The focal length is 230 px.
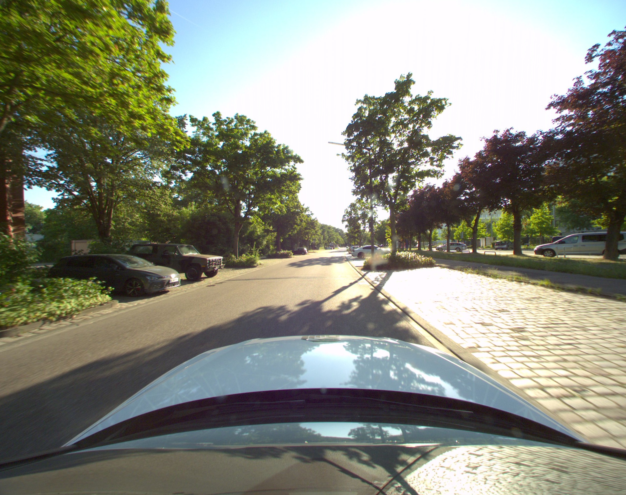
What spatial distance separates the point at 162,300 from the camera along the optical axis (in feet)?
25.4

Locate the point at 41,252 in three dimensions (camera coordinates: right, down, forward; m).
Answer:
(-13.10, 0.29, 11.14)

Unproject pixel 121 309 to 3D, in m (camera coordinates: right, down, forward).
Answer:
(-5.46, 1.75, 6.52)

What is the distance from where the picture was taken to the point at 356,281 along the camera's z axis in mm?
10691

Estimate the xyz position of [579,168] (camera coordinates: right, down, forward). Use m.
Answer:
(14.00, -4.10, 12.49)

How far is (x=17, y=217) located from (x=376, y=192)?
2532 centimetres

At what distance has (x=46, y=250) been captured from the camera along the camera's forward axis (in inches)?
447

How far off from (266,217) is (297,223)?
608 cm

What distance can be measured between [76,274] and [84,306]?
342 centimetres

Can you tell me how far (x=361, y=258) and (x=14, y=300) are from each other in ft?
83.1

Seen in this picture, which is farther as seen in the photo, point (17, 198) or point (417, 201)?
point (417, 201)

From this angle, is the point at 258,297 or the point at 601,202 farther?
the point at 601,202

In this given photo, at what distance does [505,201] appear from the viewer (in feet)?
61.9

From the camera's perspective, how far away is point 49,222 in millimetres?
45155

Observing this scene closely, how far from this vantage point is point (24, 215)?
56.3ft

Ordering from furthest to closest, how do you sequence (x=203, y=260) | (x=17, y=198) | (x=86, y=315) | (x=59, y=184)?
(x=17, y=198), (x=59, y=184), (x=203, y=260), (x=86, y=315)

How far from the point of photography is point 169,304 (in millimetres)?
7024

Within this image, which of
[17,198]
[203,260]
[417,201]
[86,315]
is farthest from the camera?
[417,201]

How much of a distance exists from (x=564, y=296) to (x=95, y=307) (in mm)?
12219

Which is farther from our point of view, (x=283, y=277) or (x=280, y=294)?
(x=283, y=277)

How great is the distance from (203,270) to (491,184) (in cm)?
2126

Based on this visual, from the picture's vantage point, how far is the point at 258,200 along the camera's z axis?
73.2ft

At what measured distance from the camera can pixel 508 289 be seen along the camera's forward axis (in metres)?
7.01
